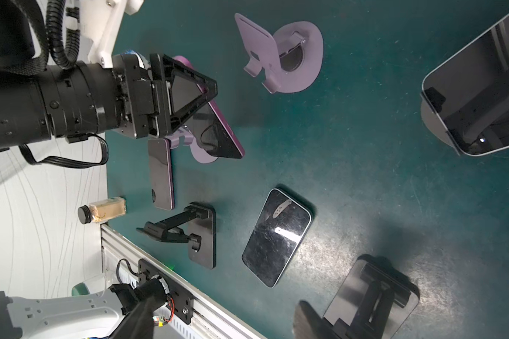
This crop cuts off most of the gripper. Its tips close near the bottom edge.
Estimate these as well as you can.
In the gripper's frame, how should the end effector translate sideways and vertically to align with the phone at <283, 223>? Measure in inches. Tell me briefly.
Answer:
It's 3.7 inches to the right and 5.4 inches down.
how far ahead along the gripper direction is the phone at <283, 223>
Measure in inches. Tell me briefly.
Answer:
That'd be 9.5 inches.
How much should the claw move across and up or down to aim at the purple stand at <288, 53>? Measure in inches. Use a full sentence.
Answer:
3.5 inches to the right and 3.0 inches up should do it.
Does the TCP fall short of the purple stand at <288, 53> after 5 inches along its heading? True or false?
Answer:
True
